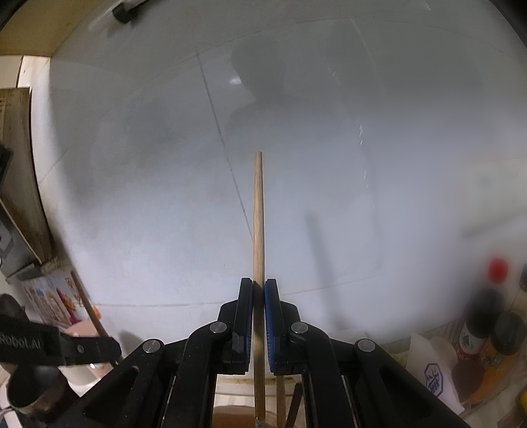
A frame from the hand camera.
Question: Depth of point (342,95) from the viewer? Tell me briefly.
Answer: 6.0 inches or so.

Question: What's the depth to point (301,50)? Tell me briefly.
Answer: Roughly 5.8 inches.

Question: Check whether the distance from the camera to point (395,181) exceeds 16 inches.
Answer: No.

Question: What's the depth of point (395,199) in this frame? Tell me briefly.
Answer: 7.4 inches from the camera.

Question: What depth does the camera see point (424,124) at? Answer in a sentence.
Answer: It's 5.8 inches away.

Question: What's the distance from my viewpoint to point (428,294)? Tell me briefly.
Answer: Maybe 8.1 inches.

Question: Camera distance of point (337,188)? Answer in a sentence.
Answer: That's 7.3 inches.

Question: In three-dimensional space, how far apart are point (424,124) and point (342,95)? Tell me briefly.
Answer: About 3.4 inches apart.

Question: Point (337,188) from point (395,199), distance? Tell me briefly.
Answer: Just about 2.6 inches.

